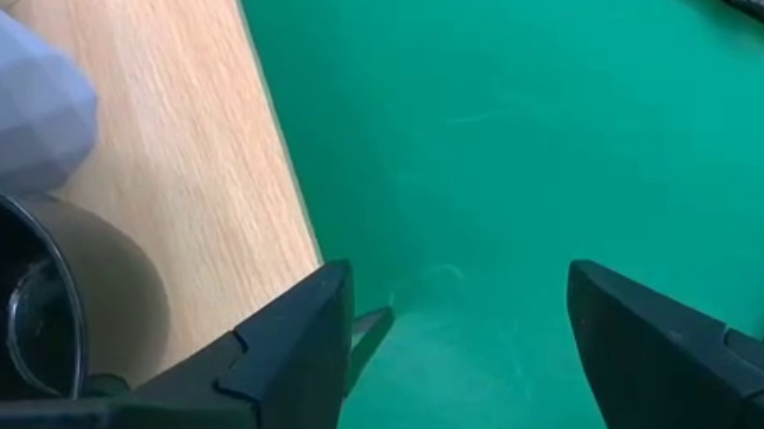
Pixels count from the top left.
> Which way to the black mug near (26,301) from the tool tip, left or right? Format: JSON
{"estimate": "left"}
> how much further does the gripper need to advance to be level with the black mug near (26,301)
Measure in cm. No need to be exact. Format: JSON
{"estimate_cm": 11}
